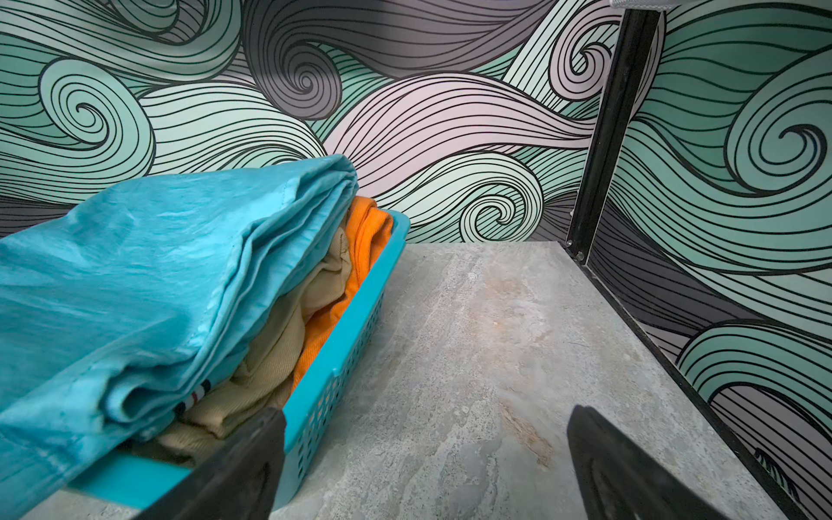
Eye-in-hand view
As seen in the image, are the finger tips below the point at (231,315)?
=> yes
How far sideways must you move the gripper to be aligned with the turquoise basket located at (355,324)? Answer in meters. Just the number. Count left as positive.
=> 0.040
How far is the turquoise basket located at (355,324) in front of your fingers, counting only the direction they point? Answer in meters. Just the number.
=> 0.087
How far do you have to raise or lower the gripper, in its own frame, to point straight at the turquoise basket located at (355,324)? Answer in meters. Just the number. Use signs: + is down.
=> 0.031
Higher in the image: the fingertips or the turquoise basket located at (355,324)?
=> the turquoise basket located at (355,324)
